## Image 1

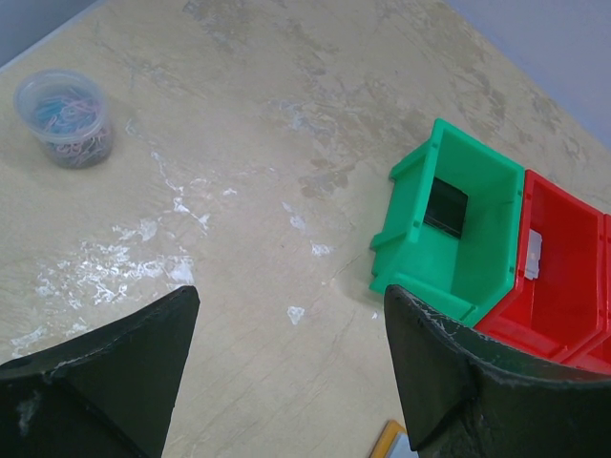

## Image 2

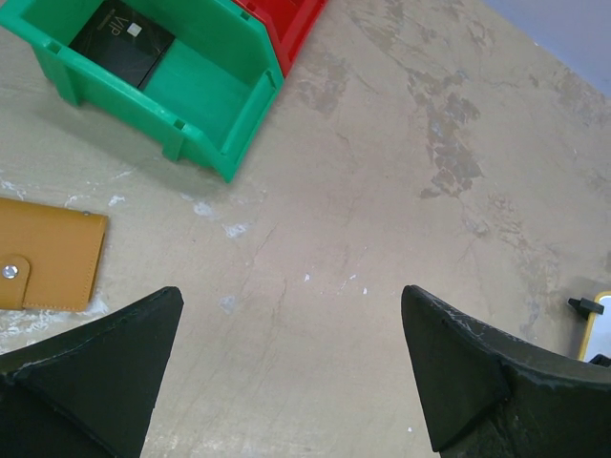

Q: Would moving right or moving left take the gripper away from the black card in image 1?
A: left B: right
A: A: left
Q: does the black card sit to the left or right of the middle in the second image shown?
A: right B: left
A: B: left
